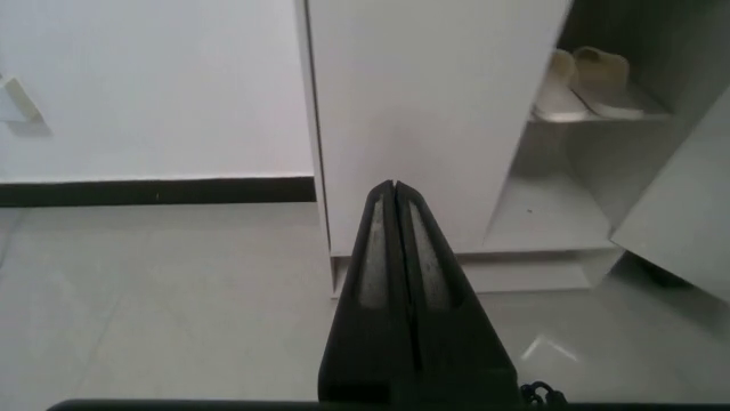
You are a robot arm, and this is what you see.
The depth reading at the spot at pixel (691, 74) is 498 millimetres.
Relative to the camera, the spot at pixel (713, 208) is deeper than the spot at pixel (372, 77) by 119 millimetres.
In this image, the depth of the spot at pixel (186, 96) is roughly 705 millimetres.
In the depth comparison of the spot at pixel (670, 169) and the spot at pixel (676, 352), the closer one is the spot at pixel (670, 169).
